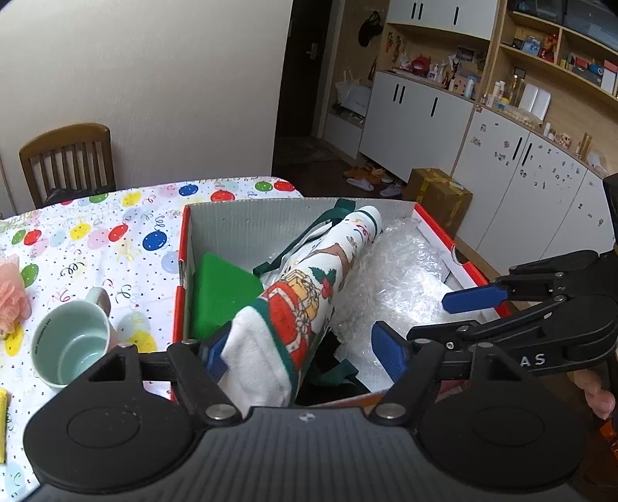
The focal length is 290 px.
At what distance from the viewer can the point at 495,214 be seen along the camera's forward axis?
4.967 feet

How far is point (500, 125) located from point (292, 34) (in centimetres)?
210.5

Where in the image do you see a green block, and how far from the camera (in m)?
(220, 294), 0.233 m

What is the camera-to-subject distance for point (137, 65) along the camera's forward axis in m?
0.77

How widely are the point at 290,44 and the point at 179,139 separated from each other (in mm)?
2050

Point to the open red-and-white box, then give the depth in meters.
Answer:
(185, 239), 0.243 meters

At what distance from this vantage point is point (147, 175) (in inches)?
42.67

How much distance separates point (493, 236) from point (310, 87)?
2325 millimetres

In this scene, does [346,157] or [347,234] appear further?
[346,157]

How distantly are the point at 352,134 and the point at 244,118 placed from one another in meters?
1.71

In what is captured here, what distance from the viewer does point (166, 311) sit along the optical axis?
30.1 centimetres

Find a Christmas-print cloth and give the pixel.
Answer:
(309, 297)

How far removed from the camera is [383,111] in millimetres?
2140

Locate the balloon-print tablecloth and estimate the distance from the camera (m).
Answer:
(97, 239), 0.366 m

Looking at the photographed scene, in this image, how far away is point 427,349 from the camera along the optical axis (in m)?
0.09

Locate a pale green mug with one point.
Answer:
[72, 344]

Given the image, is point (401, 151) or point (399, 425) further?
point (401, 151)

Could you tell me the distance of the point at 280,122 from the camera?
2.81 meters

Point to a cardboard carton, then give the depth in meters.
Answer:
(440, 197), 1.572 meters

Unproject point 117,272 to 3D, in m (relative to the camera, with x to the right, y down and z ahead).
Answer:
(-0.253, 0.020, 0.330)

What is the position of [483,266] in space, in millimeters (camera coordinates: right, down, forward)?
(1177, 58, 1663)

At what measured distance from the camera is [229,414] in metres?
0.06
